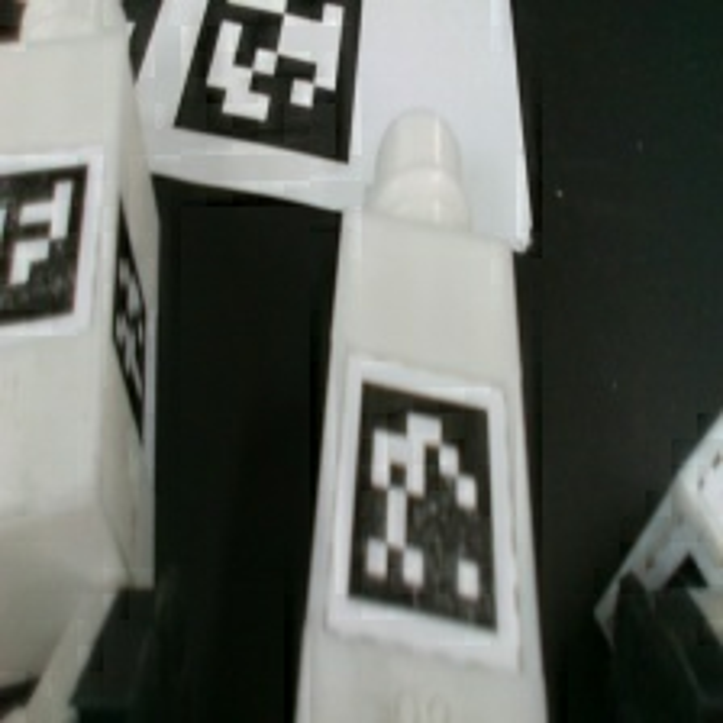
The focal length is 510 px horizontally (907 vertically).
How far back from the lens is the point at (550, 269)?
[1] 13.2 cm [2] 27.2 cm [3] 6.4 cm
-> [1] 13.2 cm
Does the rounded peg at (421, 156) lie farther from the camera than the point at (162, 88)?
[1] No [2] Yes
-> [1] No
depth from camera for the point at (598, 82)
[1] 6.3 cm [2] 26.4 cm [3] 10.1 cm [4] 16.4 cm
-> [4] 16.4 cm
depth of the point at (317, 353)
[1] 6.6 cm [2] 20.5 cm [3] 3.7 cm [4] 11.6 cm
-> [4] 11.6 cm
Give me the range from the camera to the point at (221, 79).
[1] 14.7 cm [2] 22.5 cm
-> [1] 14.7 cm
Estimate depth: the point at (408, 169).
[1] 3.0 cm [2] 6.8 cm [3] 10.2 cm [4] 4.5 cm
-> [3] 10.2 cm
